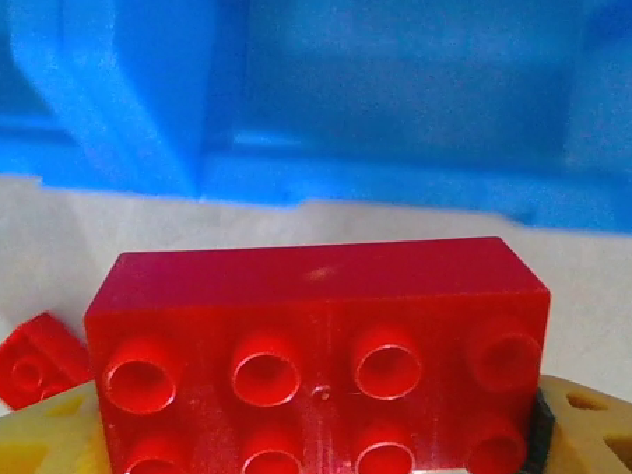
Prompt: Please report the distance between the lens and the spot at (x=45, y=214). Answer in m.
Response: 0.235

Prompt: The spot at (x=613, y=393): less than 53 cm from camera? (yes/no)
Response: yes

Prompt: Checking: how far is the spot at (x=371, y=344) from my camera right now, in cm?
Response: 7.4

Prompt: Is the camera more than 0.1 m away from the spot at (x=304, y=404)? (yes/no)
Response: no

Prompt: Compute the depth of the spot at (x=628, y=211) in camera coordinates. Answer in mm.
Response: 157

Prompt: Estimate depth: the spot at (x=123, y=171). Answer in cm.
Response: 15.6

